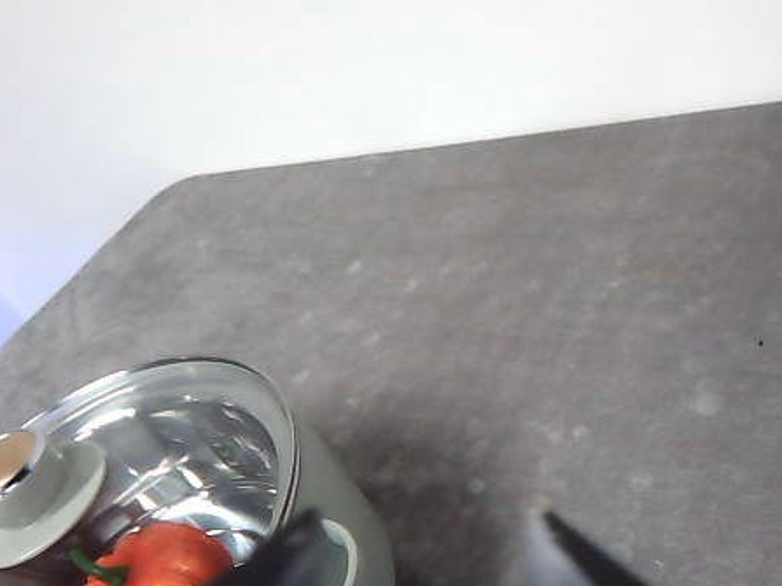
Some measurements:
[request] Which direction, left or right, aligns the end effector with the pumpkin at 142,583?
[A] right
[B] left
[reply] B
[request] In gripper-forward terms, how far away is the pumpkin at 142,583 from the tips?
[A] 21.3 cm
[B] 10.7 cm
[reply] A
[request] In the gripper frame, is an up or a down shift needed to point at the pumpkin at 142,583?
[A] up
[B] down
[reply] B
